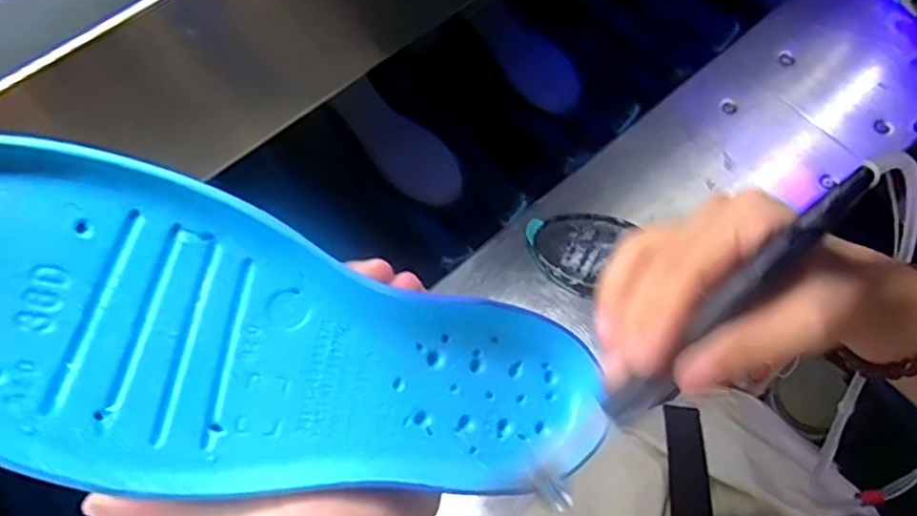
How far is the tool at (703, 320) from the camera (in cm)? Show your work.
Opposite edges: (861, 167), (543, 496)
Actual span parallel to the image plane: about 16.5 cm
Apparent span = sqrt((861 - 543)^2 + (496 - 167)^2) = 458 px
Focal length: about 620 px
Distance = focal length * actual span / apparent span = 620 * 16.5 / 458 = 22.3 cm
